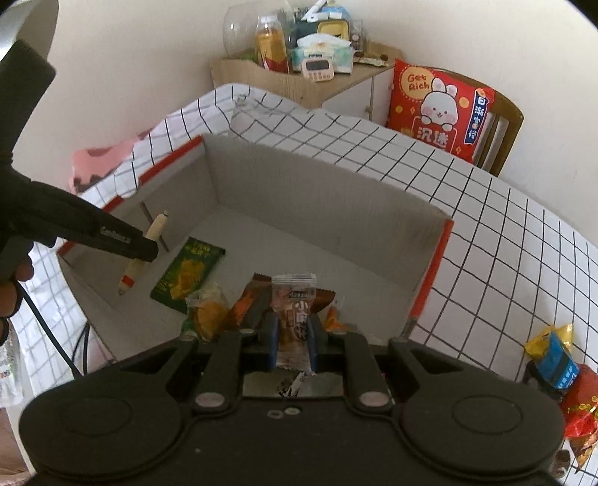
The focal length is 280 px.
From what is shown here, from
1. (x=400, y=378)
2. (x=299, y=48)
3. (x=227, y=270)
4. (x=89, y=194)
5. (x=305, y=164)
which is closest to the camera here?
(x=400, y=378)

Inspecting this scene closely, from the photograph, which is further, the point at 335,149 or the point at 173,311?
the point at 335,149

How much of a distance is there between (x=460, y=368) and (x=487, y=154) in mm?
1028

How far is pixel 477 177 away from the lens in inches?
14.77

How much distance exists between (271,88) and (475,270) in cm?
54.1

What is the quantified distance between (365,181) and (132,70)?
0.600 meters

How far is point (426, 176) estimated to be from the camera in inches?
14.91

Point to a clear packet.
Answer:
(295, 310)

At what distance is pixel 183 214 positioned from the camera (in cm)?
31.4

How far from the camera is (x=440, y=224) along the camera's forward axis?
0.193 meters

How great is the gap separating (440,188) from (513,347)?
24.5 cm

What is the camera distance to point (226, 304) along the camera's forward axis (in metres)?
0.246

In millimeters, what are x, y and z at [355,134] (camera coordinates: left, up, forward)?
(-110, 213, 455)

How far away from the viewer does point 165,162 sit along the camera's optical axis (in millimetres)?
262

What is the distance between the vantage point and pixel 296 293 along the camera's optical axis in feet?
0.464

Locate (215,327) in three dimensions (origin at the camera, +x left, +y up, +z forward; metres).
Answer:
(0.067, -0.062, 0.226)

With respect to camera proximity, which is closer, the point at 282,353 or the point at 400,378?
the point at 400,378

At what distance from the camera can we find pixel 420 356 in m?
0.076
